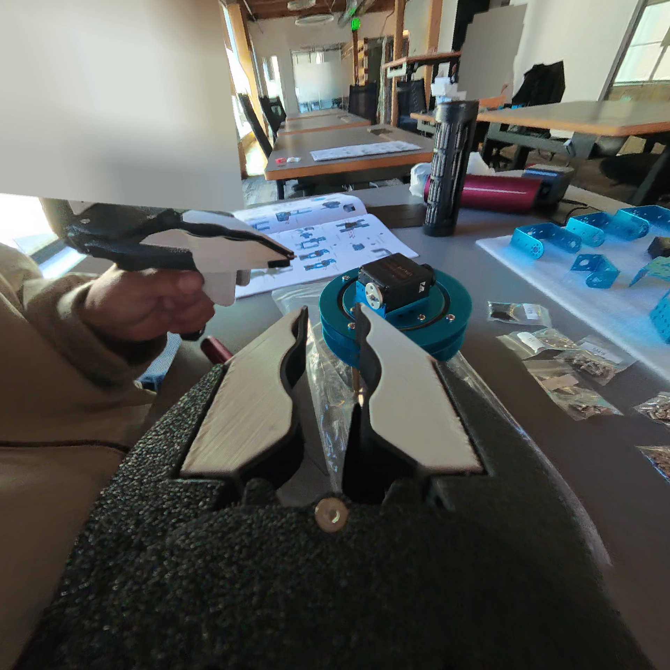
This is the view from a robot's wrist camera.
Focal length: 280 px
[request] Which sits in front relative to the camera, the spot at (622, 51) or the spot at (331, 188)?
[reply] the spot at (331, 188)
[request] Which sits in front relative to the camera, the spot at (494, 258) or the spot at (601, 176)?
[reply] the spot at (494, 258)
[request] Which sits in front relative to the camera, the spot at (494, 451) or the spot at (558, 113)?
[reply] the spot at (494, 451)
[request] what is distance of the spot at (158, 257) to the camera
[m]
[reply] about 0.19 metres
